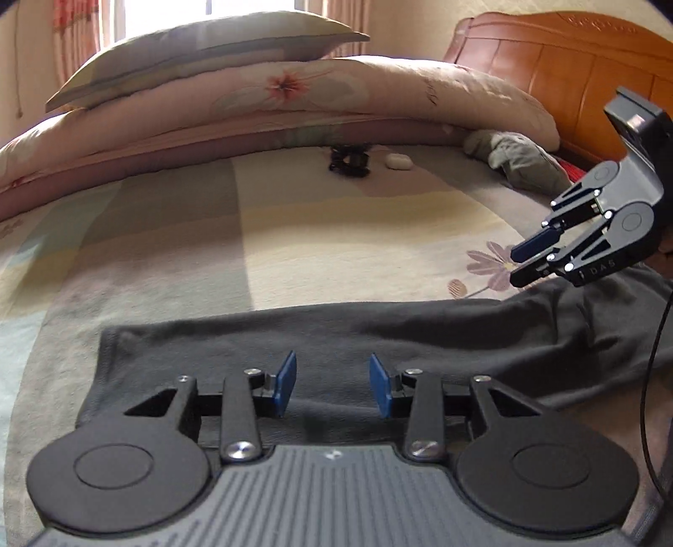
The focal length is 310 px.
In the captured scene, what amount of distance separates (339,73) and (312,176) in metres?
0.255

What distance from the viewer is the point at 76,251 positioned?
1.047 ft

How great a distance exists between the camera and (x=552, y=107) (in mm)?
826

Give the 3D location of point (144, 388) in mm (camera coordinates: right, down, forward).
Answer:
(-130, 72, 180)

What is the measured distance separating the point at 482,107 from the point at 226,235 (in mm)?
705

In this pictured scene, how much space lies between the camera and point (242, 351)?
21.3 centimetres

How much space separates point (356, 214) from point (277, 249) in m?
0.123

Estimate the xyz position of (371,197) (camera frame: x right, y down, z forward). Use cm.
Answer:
(5.5, -12.3, 43.4)

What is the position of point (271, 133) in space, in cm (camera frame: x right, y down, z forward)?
(-12.6, -31.1, 58.6)

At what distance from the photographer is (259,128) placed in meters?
0.566

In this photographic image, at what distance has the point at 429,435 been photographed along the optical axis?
0.213 feet

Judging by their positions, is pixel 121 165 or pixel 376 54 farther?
pixel 376 54

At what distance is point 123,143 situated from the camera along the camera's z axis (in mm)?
483

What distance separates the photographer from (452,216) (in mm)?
403

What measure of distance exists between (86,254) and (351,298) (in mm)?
344

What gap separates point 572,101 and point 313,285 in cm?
119.5

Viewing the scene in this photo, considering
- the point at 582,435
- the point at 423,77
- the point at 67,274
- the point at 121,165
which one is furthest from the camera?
the point at 423,77

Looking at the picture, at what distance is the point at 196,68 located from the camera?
489 mm

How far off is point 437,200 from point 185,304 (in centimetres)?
36.9

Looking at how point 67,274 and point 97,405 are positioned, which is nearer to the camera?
point 97,405

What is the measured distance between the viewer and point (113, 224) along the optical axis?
37.1 cm

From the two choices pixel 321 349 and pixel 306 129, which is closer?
pixel 321 349

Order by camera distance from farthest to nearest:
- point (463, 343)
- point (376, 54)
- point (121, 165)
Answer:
1. point (376, 54)
2. point (121, 165)
3. point (463, 343)
